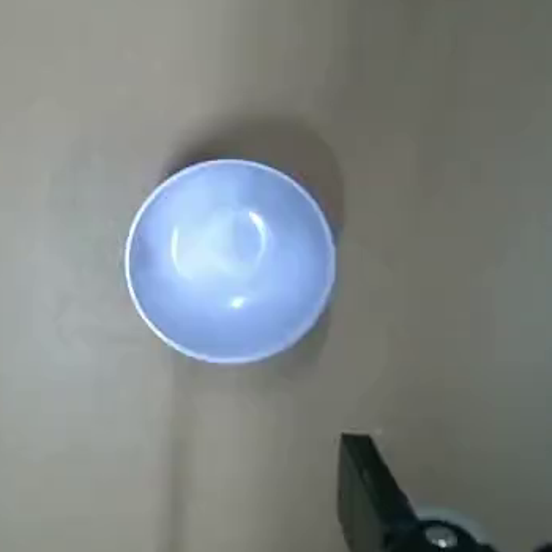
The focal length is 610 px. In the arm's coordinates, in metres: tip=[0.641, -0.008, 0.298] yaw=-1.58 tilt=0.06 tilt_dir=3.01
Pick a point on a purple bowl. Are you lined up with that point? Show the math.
Purple bowl: pixel (232, 262)
Spot straight below the gripper: (192, 243)
Offset right in the picture ≈ 0.028 m
Offset up in the picture ≈ -0.014 m
Picture right, in the arm's axes = (cos(yaw), sin(yaw)) = (cos(-1.58), sin(-1.58)) = (-0.009, -1.000)
Picture up, in the arm's axes = (-sin(yaw), cos(yaw)) = (1.000, -0.009)
Move = offset right · picture right + offset up · picture up = 0.028 · (-0.009, -1.000) + (-0.014) · (1.000, -0.009) = (-0.014, -0.028) m
Goal = tip + move = (0.641, -0.008) + (-0.014, -0.028) = (0.627, -0.036) m
Length of the move = √((-0.014)² + (-0.028)²) = 0.031 m
Lined up (within 0.02 m)? 0.031 ≥ 0.02, so no
